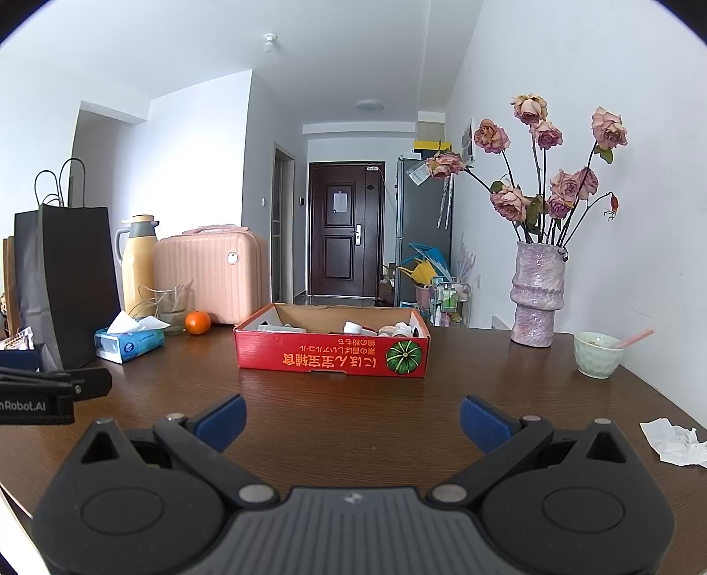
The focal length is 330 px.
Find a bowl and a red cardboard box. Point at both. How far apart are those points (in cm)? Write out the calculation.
Bowl: pixel (595, 358), depth ≈ 48.9 cm
Red cardboard box: pixel (317, 350), depth ≈ 53.2 cm
Difference in the image plane ≈ 50.6 cm
Depth difference = 53.2 − 48.9 = 4.3 cm
Straight-line distance = √(difference in the image plane² + depth difference²) = √(50.6² + 4.3²) = 50.8 cm
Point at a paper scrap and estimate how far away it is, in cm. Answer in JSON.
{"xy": [123, 324], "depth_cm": 52.4}
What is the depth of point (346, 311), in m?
0.745
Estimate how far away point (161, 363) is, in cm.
54.8
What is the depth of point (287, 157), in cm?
393.3
